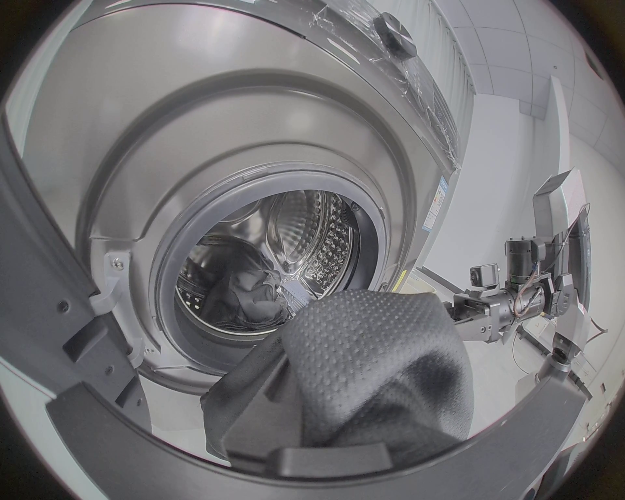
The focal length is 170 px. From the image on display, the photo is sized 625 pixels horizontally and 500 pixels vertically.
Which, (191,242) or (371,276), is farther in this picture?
(371,276)

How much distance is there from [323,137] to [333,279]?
0.287 metres

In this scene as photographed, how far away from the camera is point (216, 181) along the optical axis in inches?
4.15

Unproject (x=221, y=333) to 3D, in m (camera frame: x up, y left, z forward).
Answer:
(-0.144, 0.156, 0.252)

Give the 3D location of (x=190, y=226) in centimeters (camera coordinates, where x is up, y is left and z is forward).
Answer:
(1.7, 8.7, 10.5)

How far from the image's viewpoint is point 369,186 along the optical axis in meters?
0.187

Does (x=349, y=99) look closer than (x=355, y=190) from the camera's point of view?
Yes

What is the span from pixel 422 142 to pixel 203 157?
0.257 meters

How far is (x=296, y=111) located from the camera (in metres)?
0.110

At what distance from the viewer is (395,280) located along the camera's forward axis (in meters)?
0.332

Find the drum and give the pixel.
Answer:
(312, 229)

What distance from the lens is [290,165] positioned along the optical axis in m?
0.127

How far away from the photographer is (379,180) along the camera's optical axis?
18.8 cm

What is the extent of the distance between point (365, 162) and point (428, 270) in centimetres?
263.9

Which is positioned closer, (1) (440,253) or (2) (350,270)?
(2) (350,270)

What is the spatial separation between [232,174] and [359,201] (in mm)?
131

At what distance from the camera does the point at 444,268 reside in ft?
6.535

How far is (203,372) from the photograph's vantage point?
18.5 centimetres
